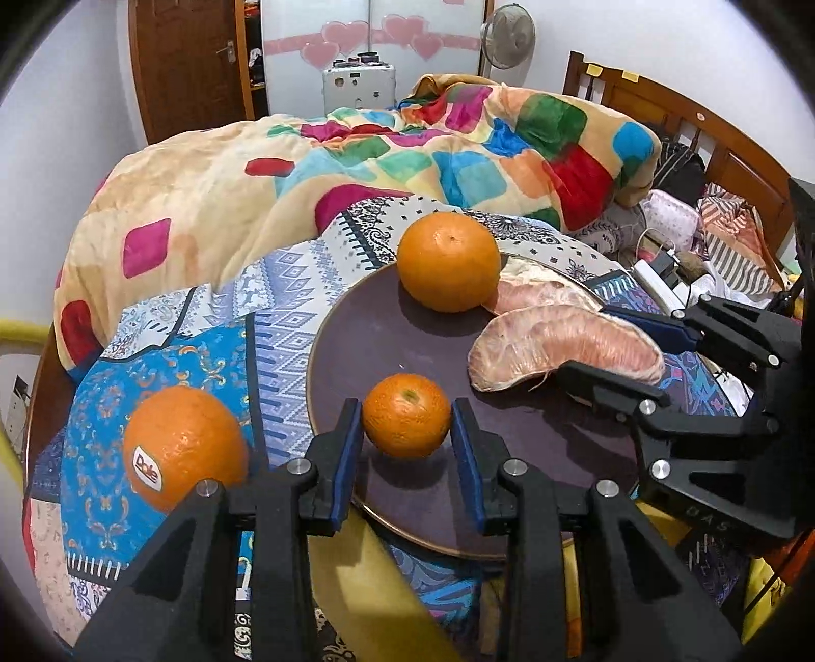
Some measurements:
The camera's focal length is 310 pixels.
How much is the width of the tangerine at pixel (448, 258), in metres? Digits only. 0.063
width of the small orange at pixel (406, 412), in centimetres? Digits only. 3.2
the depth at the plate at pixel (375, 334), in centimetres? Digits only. 18.1
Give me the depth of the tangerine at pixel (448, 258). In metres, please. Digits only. 0.168
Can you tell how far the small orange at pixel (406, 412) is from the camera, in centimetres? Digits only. 10.4
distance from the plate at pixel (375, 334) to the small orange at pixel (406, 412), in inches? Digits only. 3.3
